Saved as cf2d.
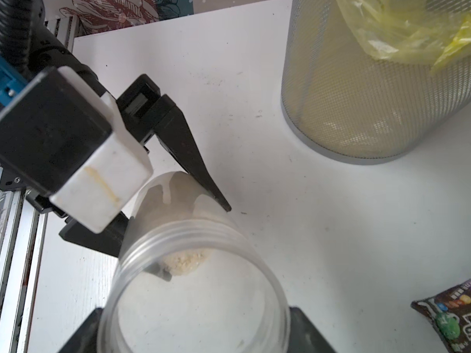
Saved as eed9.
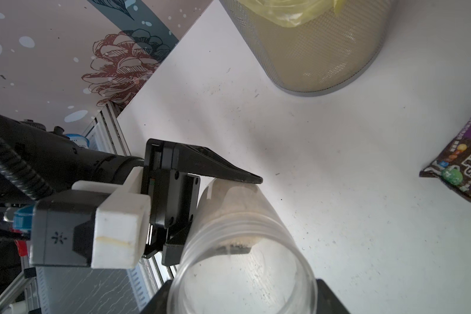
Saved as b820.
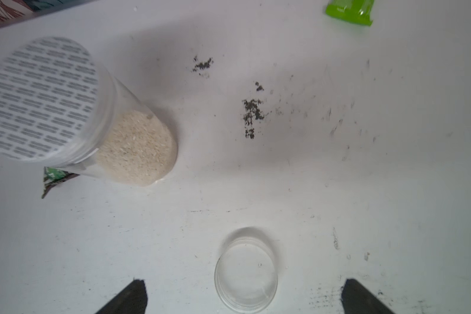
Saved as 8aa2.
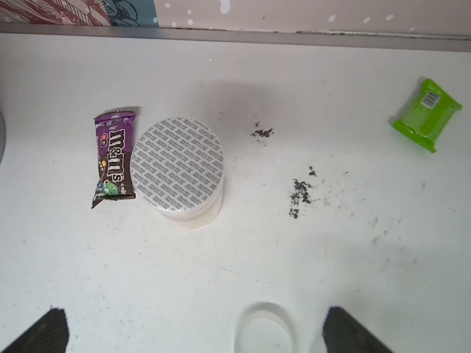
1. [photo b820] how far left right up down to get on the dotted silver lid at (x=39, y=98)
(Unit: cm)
13.4 left, 7.2 up
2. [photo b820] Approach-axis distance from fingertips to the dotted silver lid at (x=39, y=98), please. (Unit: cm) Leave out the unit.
7.2
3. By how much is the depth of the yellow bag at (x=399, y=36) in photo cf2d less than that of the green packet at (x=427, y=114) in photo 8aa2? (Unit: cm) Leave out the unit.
13.2
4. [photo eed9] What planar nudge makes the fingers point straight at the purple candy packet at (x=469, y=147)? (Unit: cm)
27.9 right, 0.6 up
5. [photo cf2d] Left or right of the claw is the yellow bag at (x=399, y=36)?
right
